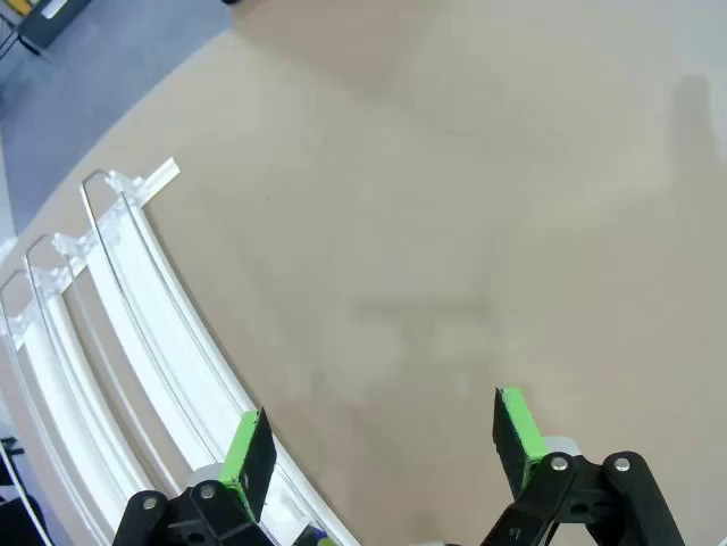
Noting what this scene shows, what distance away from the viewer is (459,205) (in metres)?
0.25

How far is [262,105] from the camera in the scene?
282 millimetres

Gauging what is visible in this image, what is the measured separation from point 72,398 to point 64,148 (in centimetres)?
133.0

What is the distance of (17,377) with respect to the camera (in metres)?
0.28

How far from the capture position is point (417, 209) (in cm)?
25.3

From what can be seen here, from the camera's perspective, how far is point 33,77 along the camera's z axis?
4.133 ft

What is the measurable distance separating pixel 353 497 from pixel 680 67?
414 millimetres

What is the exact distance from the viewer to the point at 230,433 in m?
0.24

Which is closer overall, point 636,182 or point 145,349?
point 636,182

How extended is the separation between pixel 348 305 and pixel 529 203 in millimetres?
131

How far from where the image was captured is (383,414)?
23.9cm

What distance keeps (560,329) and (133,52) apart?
1.55 meters

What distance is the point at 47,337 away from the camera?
0.28 meters

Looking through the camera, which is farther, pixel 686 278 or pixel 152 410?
pixel 152 410

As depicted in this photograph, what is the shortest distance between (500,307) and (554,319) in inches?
1.39

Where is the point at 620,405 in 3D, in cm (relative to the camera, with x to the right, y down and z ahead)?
(16.2, 7.9, 21.6)

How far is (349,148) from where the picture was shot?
0.872ft

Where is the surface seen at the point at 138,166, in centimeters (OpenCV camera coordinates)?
(-18.3, -9.1, 29.2)

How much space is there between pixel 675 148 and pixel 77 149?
154.3 centimetres

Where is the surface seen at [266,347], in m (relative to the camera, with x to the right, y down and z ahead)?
(-0.062, 0.043, 0.255)

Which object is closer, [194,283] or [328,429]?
[328,429]
